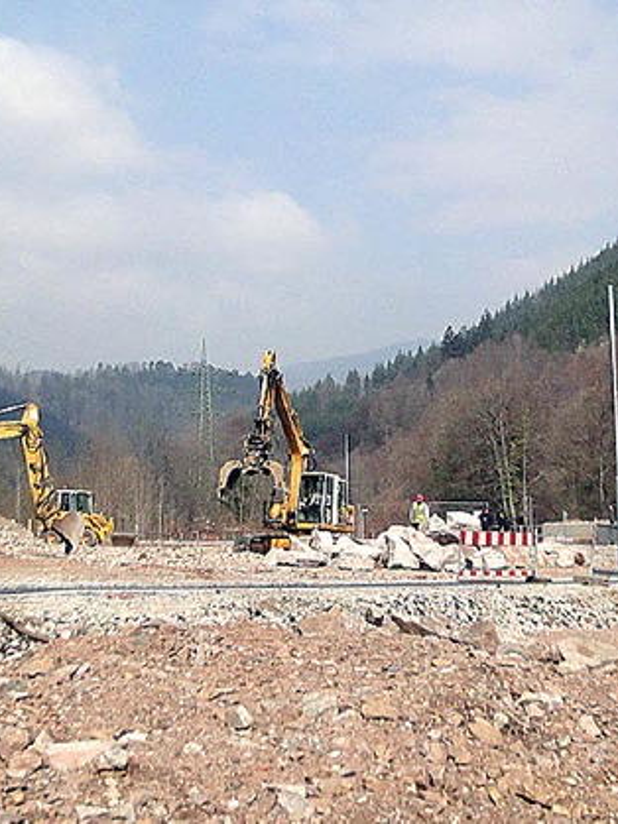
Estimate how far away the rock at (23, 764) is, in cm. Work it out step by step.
Edges: (7, 773), (41, 755)
True size ≈ 31.8 cm
Apparent size = √((41 − 7)² + (773 − 755)²) = 38 px
Focal length ≈ 1160 px
Distance from the camera = focal length × true size / apparent size = 1160 × 31.8 / 38 = 970.7 cm
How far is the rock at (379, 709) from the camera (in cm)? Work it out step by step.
Edges: (361, 707), (398, 709)
True size ≈ 33.6 cm
Apparent size = √((398 − 361)² + (709 − 707)²) = 37 px
Distance from the camera = focal length × true size / apparent size = 1160 × 33.6 / 37 = 1053.4 cm
